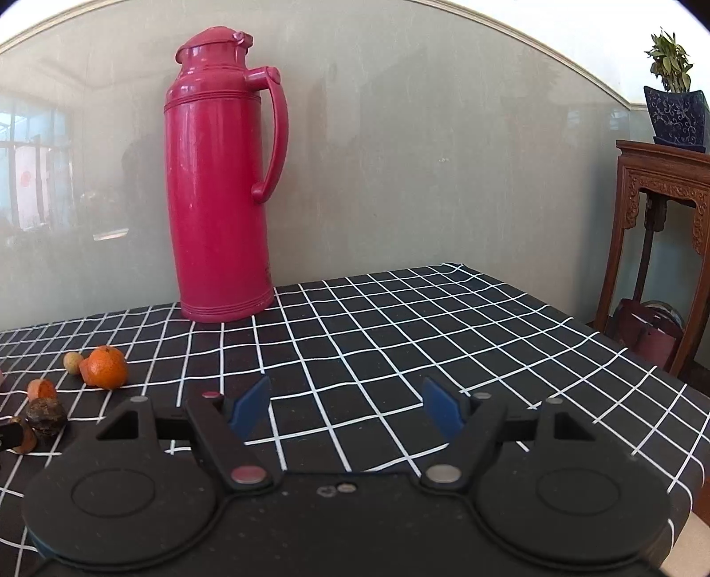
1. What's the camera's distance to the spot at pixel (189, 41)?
29.2 centimetres
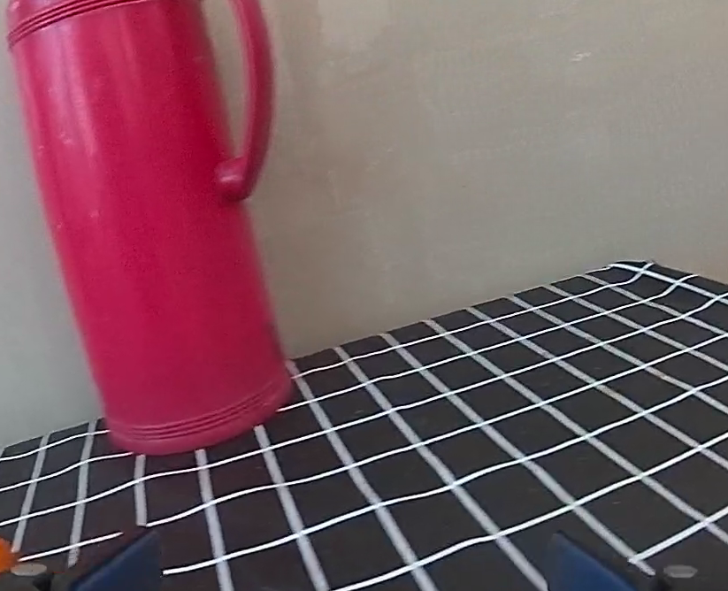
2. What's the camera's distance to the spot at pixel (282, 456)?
36.8 centimetres
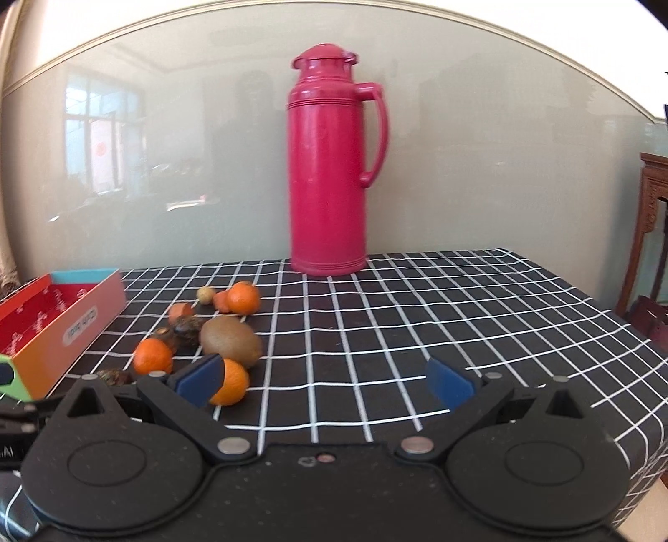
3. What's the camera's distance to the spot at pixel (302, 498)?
4.3 centimetres
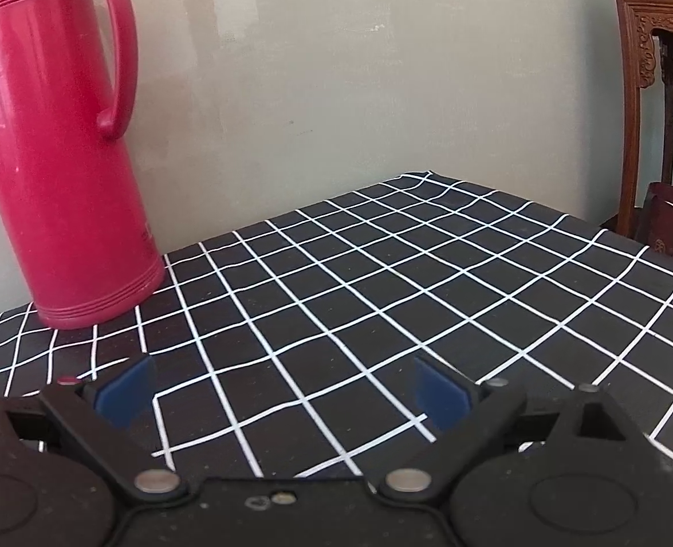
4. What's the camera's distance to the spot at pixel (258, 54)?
42.6 centimetres
